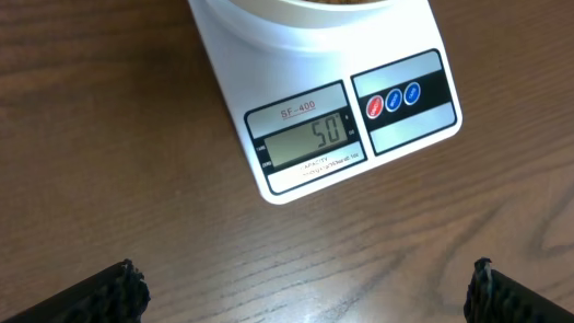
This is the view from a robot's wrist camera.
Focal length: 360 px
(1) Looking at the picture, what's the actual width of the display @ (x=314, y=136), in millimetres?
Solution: My estimate is 19 millimetres.
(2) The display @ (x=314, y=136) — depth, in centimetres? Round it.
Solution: Maybe 23 centimetres.
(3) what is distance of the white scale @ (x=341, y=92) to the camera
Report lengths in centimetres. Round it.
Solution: I'd estimate 23 centimetres.
